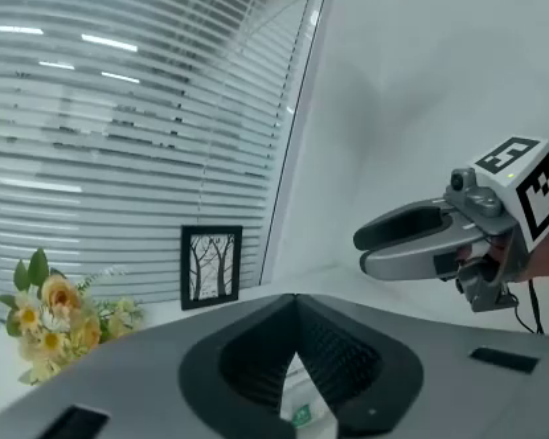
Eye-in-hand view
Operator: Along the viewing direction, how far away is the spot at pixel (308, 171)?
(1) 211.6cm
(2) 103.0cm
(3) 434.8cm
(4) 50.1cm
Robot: 4
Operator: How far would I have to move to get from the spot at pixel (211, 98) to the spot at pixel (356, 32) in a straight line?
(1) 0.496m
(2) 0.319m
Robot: 1
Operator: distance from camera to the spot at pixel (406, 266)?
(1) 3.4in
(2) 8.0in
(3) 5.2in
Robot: 3
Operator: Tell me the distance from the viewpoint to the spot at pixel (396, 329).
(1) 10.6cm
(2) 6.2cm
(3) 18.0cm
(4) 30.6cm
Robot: 2
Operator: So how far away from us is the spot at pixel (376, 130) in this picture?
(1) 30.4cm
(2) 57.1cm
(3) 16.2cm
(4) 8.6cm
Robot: 2
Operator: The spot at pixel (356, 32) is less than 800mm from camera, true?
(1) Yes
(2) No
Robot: 1
